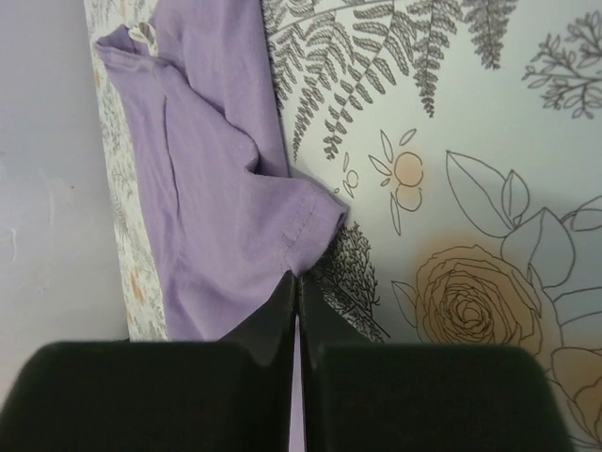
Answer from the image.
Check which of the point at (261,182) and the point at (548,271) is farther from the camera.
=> The point at (261,182).
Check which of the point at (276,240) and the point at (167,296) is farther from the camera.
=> The point at (167,296).
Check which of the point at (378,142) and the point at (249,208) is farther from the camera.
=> The point at (249,208).
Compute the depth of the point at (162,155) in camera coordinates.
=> 27.1 cm.
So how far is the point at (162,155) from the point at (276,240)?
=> 15.5 cm.
